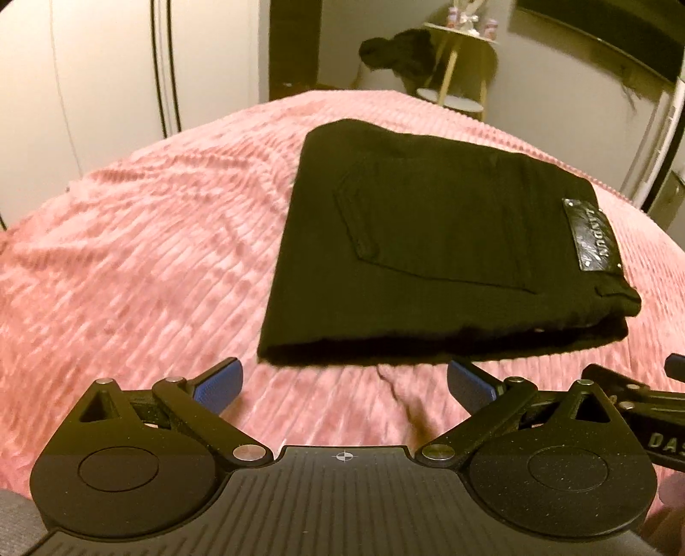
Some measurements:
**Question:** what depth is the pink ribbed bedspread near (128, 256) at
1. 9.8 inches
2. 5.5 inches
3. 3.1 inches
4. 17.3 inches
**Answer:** 1.

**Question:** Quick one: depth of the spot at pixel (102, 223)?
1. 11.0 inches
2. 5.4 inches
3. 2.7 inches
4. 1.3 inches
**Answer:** 1.

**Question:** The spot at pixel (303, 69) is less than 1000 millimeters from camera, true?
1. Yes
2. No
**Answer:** 2.

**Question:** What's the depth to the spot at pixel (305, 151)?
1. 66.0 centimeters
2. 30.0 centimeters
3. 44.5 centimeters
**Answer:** 2.

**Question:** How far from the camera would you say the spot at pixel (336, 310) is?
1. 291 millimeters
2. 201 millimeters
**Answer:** 2.

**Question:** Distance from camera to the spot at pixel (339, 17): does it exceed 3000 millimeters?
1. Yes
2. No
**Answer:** 2.

